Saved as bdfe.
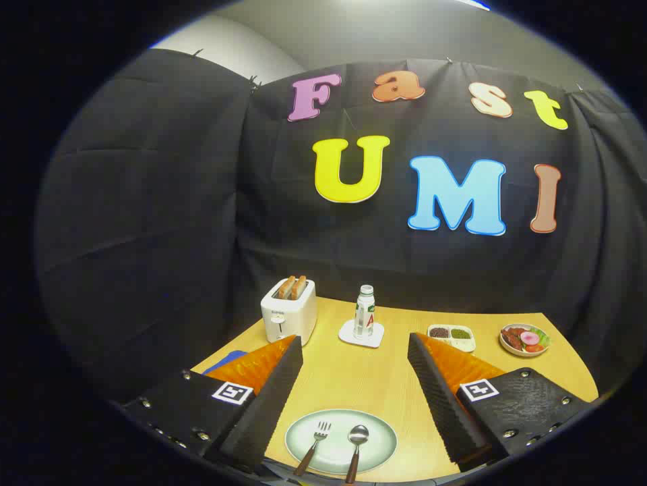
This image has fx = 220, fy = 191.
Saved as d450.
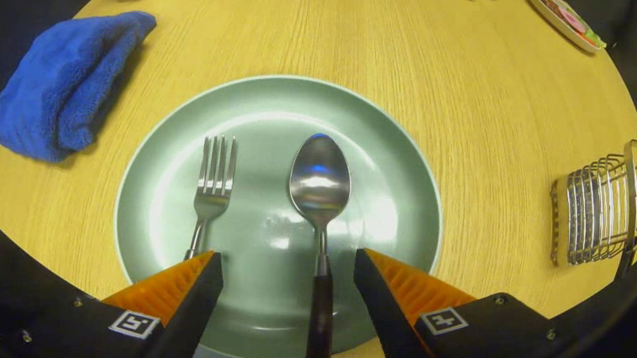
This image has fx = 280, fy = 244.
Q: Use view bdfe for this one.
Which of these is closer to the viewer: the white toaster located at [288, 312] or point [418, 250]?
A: The white toaster located at [288, 312] sits closer.
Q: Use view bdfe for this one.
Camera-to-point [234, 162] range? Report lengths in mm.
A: About 914mm from the camera.
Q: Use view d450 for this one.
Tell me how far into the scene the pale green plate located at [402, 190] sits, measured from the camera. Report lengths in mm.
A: Its depth is about 166mm.
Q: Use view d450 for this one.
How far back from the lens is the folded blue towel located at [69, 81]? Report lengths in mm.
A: It's roughly 134mm from the lens.
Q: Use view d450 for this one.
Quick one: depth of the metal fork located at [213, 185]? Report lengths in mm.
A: The depth is 164mm.
